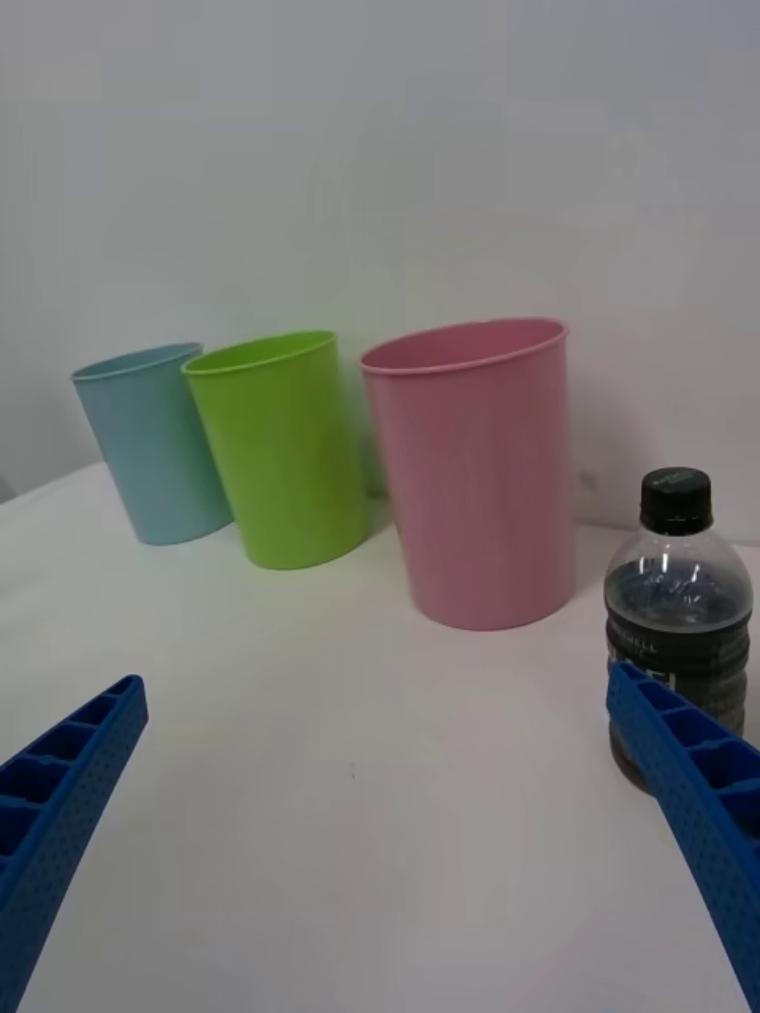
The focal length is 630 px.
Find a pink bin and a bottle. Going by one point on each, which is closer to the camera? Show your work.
Pink bin: at (474, 477), depth ≈ 44.6 cm
Bottle: at (678, 608), depth ≈ 29.0 cm
Comparison: 29.0 < 44.6
Answer: bottle
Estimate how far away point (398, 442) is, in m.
0.460
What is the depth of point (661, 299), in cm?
50.4
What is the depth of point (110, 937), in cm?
32.5
